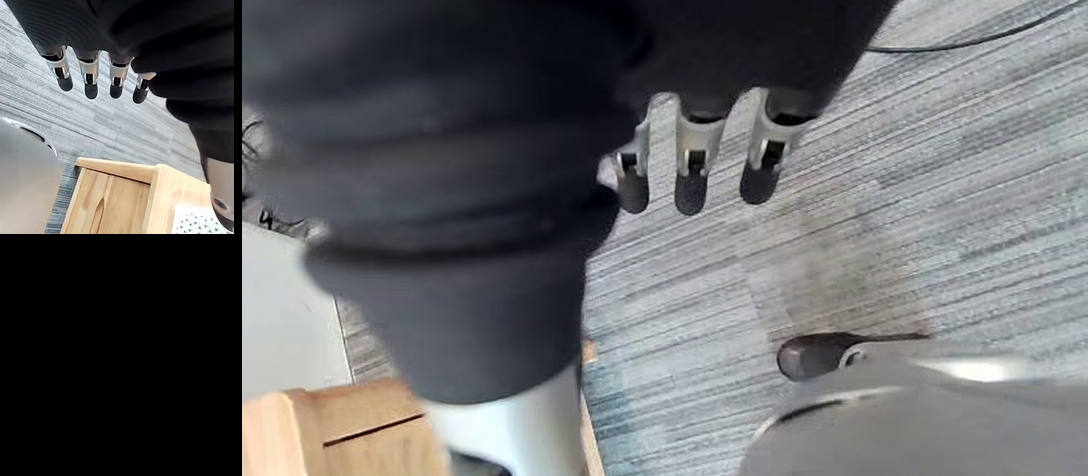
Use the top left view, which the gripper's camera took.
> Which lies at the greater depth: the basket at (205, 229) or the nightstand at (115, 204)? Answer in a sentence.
Of the pair the basket at (205, 229) and the nightstand at (115, 204), the one farther out is the nightstand.
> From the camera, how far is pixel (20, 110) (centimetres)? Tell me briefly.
The estimated depth of pixel (20, 110) from the camera is 60.0cm.
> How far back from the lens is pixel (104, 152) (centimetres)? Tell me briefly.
The depth of pixel (104, 152) is 74.7cm.
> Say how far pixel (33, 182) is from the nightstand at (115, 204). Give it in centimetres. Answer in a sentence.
The distance separating pixel (33, 182) and the nightstand at (115, 204) is roughly 39.0cm.
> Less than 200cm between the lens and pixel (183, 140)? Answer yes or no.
yes
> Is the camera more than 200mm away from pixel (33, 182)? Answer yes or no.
no
